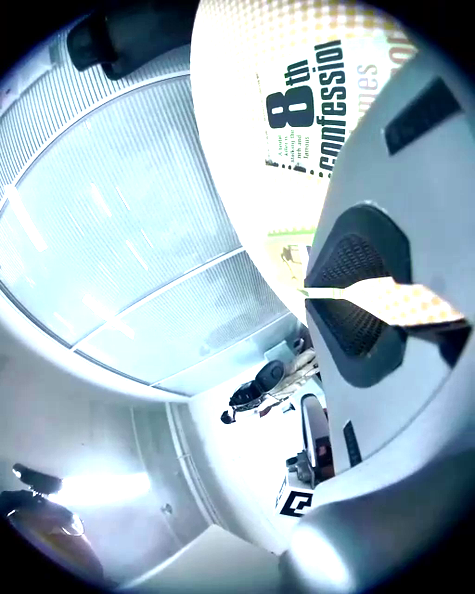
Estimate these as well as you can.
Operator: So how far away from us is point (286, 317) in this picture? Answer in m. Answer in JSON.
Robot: {"result_m": 1.78}
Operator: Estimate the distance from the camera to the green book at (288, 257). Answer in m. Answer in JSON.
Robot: {"result_m": 0.31}
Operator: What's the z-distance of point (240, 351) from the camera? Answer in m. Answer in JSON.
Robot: {"result_m": 1.81}
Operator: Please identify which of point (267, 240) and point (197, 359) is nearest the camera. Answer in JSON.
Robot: {"result": "point (267, 240)"}
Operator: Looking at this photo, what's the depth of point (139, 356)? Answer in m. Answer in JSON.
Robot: {"result_m": 1.14}
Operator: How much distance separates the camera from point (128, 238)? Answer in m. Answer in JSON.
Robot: {"result_m": 0.60}
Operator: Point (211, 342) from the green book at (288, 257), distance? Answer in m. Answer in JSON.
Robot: {"result_m": 1.32}
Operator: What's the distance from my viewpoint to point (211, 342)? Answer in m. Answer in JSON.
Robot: {"result_m": 1.44}
